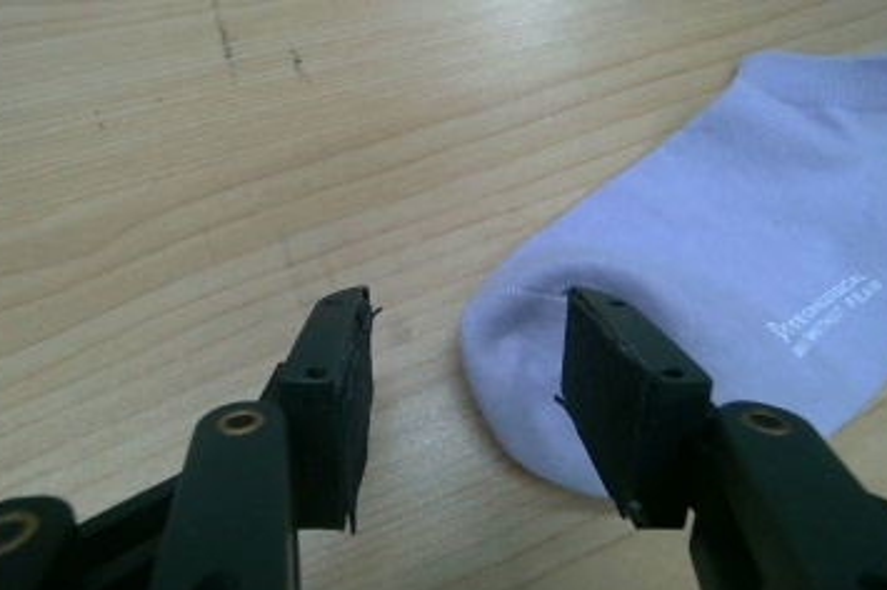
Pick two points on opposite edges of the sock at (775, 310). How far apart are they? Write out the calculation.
Physical size ≈ 8.4 cm
Endpoints: (647, 157), (859, 410)
Apparent size = sqrt((859 - 647)^2 + (410 - 157)^2) = 330 px
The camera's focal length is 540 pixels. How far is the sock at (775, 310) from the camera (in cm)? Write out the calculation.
Depth = focal length * physical size / apparent size = 540 * 8.4 / 330 = 13.7 cm
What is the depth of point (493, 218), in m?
0.152
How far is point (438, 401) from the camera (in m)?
0.130
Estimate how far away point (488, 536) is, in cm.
11.7
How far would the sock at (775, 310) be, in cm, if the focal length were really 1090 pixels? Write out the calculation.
Depth = focal length * physical size / apparent size = 1090 * 8.4 / 330 = 27.7 cm
